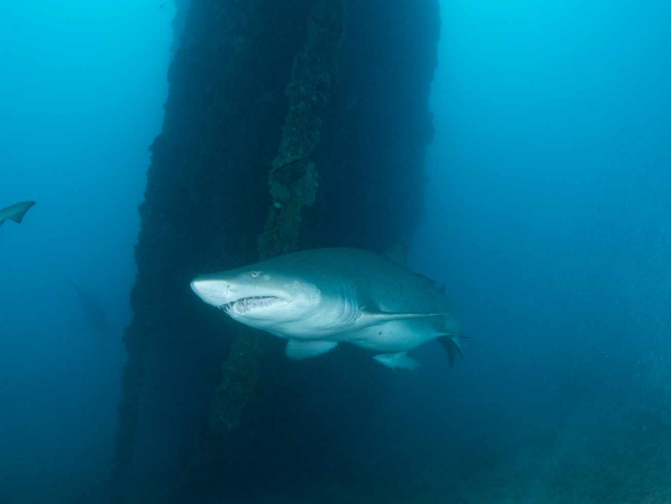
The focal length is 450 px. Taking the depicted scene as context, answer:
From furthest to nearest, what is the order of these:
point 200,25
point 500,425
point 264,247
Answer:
point 500,425, point 200,25, point 264,247

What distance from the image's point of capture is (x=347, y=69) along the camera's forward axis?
5.58m

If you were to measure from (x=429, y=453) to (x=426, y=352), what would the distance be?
12323 mm

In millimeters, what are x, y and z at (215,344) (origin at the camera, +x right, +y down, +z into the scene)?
(-1606, 1214, 5852)

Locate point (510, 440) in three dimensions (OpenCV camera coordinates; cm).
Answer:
(389, 424, 1111)

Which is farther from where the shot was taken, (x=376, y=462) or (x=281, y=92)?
(x=376, y=462)

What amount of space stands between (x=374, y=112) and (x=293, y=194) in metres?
2.54

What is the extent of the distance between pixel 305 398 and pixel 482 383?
72.2 ft

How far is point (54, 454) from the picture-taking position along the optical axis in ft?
56.3

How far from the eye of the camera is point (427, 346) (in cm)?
2354

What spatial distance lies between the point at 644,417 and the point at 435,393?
37.7 ft

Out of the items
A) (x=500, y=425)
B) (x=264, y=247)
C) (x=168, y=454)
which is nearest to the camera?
(x=264, y=247)

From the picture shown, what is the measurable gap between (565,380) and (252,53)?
19105mm

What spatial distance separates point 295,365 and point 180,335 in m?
1.84

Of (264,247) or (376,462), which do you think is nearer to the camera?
(264,247)

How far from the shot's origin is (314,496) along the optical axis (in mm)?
6491

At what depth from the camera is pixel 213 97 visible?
5.60 meters

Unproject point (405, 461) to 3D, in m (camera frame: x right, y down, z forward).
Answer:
(1.35, 4.26, 9.77)

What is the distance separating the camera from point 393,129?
25.0 feet

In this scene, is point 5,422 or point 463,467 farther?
point 5,422

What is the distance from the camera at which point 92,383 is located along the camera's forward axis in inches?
1644

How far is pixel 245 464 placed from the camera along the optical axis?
19.7 ft

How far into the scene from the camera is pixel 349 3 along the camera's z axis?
17.3 feet
